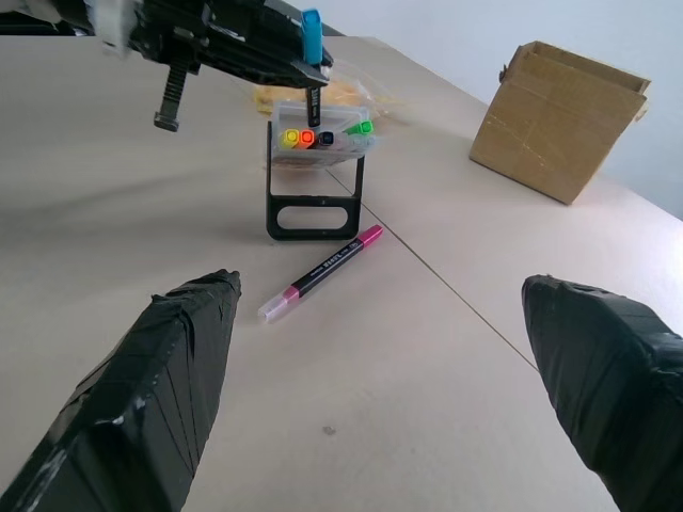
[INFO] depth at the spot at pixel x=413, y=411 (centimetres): 25.0
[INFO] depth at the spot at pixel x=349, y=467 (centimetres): 22.0
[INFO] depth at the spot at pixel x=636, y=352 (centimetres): 6.3
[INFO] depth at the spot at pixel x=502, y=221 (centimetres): 42.2
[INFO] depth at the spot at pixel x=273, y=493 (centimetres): 20.4
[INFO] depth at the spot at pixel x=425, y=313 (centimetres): 31.1
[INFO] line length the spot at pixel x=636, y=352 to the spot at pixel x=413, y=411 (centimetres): 20.3
